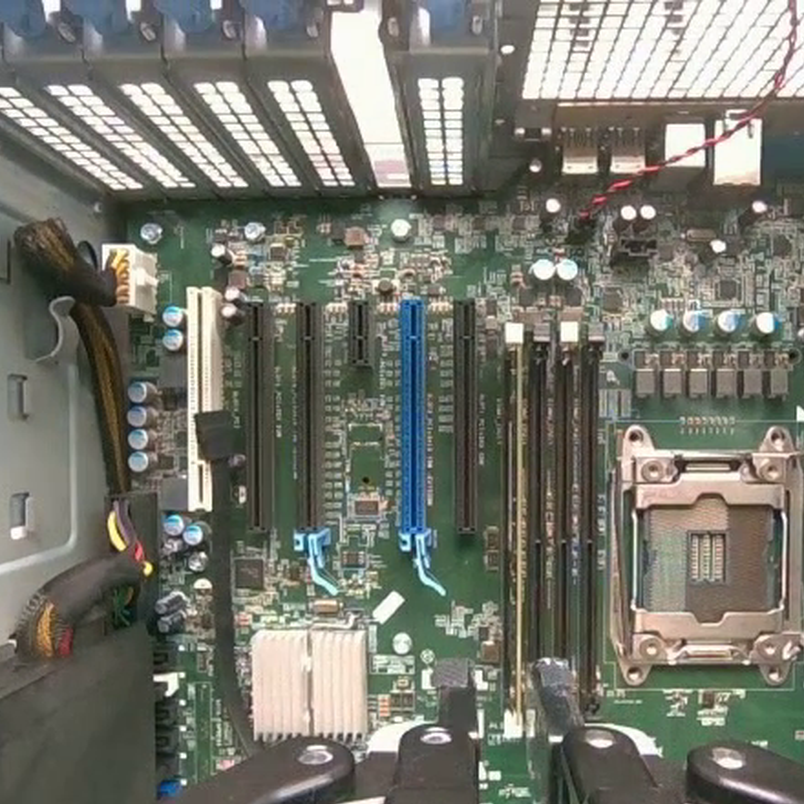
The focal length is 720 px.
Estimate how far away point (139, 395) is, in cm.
28.1
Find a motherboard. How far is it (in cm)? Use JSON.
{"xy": [669, 552], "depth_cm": 28.3}
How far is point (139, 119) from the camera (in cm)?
21.3
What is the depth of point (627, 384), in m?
0.28
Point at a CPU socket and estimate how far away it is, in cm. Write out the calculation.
Position in the image: (706, 528)
Opposite edges: (707, 452), (707, 664)
Apparent span = 664 - 452 = 212 px
Actual span ~ 8.3 cm
Depth = focal length * actual span / apparent span = 720 * 8.3 / 212 = 28.2 cm
